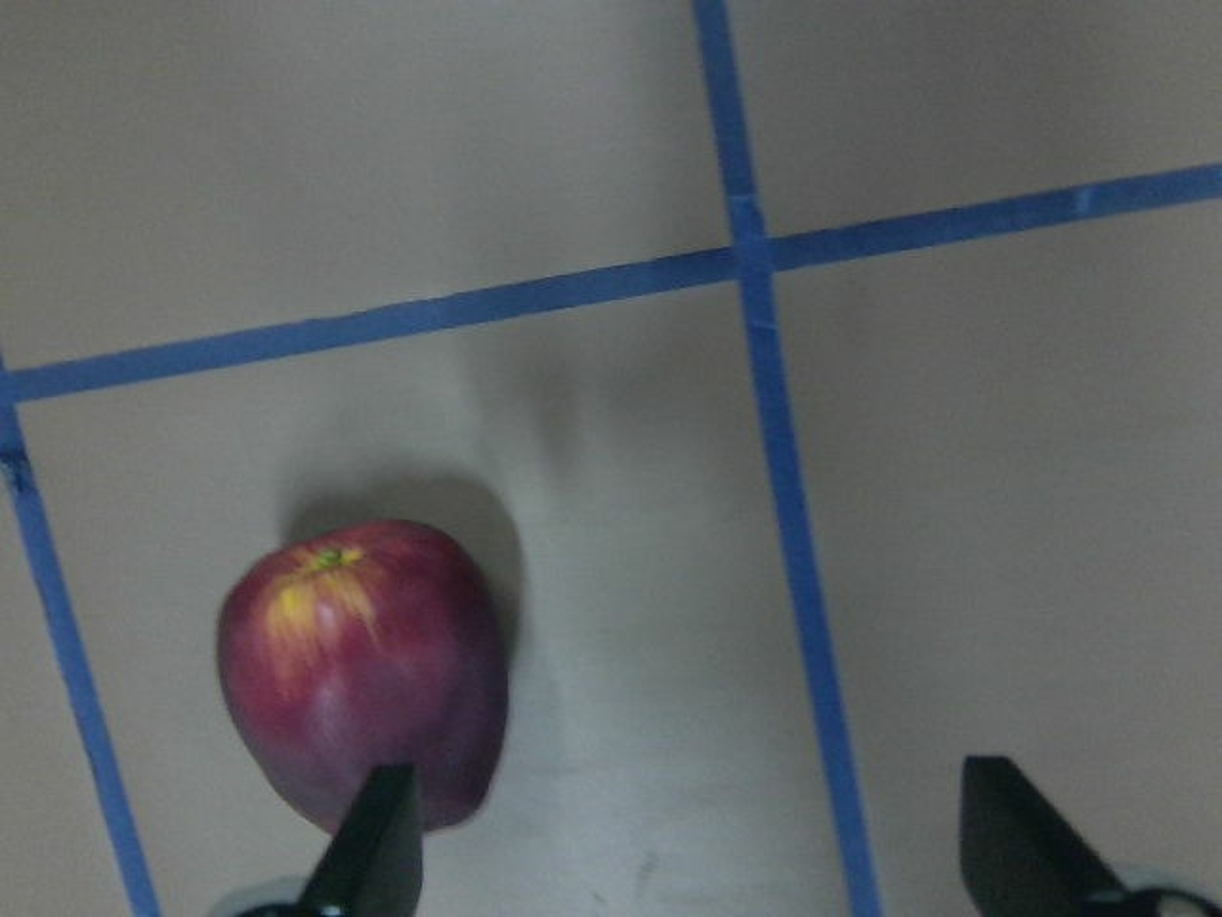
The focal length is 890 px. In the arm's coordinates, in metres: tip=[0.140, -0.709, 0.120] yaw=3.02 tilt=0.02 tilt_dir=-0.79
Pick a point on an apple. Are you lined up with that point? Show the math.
Apple: pixel (358, 639)
Where the gripper would land: (664, 607)
Offset right in the picture ≈ -0.079 m
Offset up in the picture ≈ 0.009 m (measured parallel to the ground, though from here the point appears below the landing spot)
Picture right, in the arm's axes = (cos(yaw), sin(yaw)) = (cos(3.02), sin(3.02)) = (-0.993, 0.121)
Picture up, in the arm's axes = (-sin(yaw), cos(yaw)) = (-0.121, -0.993)
Move = offset right × picture right + offset up × picture up = -0.079 × (-0.993, 0.121) + 0.009 × (-0.121, -0.993) = (0.077, -0.018) m
Target = tip + move = (0.140, -0.709) + (0.077, -0.018) = (0.217, -0.727) m
Distance to move = √(0.077² + (-0.018)²) = 0.079 m
Lined up (within 0.02 m)? 0.079 ≥ 0.02, so no
